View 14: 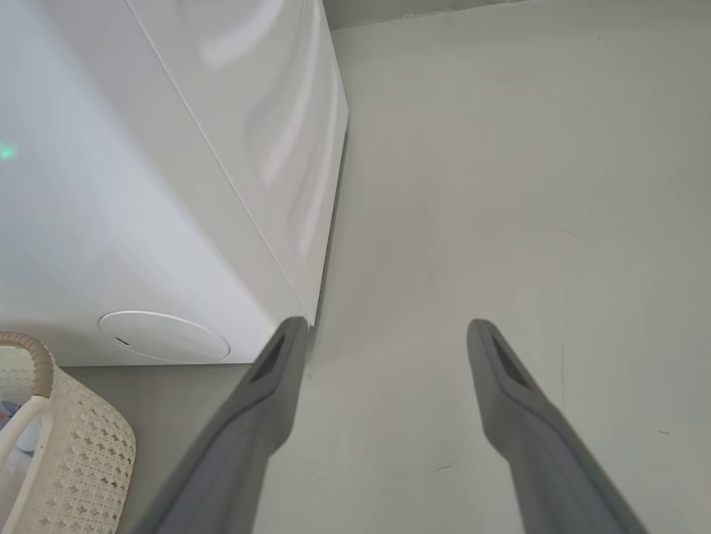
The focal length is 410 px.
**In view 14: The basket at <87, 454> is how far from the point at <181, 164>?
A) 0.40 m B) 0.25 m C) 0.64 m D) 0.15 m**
B

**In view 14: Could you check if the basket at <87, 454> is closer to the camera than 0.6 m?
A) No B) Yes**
B

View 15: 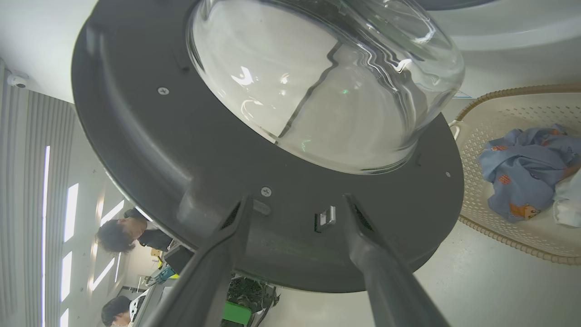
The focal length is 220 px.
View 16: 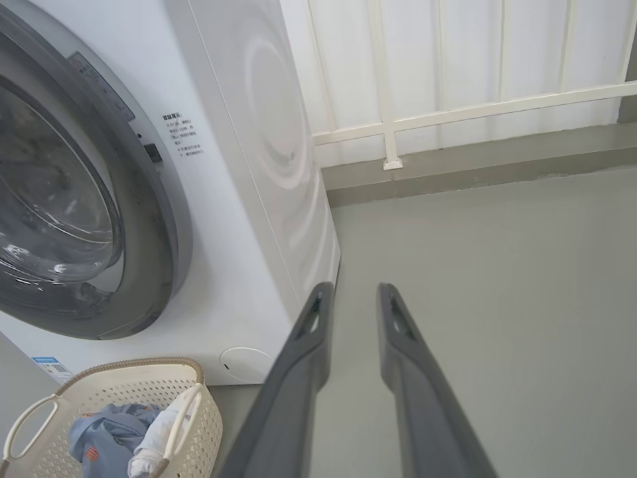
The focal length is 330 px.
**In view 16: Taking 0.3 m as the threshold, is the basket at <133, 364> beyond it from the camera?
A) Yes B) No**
A

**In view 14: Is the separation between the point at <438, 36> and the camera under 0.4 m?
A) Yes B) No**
B

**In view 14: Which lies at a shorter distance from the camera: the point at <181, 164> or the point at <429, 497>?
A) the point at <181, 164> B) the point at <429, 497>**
A

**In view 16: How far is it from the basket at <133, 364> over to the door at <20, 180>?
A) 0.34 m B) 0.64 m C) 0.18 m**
A

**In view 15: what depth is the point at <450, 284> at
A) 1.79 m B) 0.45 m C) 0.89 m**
B

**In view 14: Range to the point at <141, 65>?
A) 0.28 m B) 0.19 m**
B

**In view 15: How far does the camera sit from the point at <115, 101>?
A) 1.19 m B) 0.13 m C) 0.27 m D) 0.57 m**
B

